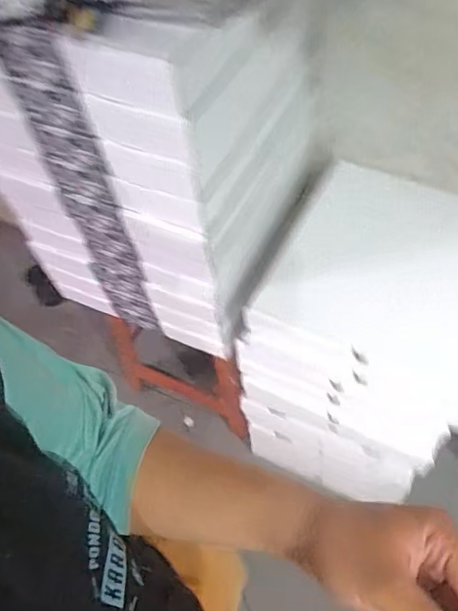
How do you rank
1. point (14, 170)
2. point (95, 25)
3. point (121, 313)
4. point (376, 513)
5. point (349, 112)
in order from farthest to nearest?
point (121, 313) → point (349, 112) → point (14, 170) → point (95, 25) → point (376, 513)

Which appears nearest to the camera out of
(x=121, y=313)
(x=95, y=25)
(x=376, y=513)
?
(x=376, y=513)

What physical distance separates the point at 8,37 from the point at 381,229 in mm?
651

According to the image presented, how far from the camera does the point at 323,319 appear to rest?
105.3 cm

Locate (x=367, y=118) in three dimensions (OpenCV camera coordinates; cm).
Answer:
(22.0, -28.8, 85.4)

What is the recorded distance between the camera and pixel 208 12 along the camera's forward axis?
20.22 inches

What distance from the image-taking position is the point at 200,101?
0.542 metres

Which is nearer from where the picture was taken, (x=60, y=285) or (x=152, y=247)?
(x=152, y=247)

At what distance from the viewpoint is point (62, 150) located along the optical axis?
25.88 inches

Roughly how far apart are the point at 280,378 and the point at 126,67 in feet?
1.780

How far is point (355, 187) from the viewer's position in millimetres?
937

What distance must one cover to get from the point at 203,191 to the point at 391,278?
0.502m

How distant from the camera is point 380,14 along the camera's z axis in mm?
750

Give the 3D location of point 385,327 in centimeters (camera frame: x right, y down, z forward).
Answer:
(31.2, 4.9, 101.9)

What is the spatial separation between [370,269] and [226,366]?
1.764 ft

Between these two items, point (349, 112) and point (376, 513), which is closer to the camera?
point (376, 513)

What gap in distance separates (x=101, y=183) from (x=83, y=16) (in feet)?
0.637

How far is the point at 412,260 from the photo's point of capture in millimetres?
970

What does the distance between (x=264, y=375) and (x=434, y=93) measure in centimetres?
50.2

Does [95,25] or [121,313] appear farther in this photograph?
[121,313]

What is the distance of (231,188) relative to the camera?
72.1cm

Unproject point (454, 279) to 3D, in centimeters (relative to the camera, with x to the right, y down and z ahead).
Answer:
(41.5, -4.1, 95.2)

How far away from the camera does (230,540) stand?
0.295 m
